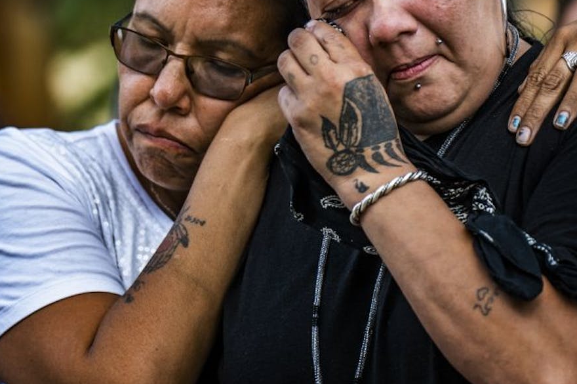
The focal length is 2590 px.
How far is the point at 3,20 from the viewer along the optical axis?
962 centimetres

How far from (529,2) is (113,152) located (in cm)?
1228

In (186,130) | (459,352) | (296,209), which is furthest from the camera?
(186,130)

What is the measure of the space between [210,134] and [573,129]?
1.16 metres

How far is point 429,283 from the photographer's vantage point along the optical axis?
3.30 metres

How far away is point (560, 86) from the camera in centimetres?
377

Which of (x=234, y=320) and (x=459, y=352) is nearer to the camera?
(x=459, y=352)

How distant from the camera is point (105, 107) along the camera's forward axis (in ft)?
43.7

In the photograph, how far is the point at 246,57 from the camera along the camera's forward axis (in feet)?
15.2

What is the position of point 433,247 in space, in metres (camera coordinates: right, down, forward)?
(0.19, 0.07, 3.33)

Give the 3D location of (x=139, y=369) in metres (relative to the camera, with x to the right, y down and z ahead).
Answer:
(-0.24, 0.28, 4.14)

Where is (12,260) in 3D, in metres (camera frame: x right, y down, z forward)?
(-0.47, 0.12, 4.42)

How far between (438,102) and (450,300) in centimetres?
69

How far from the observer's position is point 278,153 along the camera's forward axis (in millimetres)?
3995

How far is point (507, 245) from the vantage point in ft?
10.8

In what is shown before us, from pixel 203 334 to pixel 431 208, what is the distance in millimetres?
923

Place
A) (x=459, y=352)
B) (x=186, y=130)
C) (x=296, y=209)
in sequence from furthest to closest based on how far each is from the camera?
(x=186, y=130) → (x=296, y=209) → (x=459, y=352)

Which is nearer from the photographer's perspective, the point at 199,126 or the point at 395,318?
the point at 395,318

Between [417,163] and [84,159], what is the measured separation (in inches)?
51.8

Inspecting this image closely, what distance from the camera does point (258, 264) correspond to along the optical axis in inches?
167

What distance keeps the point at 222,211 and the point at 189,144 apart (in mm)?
330

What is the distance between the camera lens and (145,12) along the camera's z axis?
4.64 meters
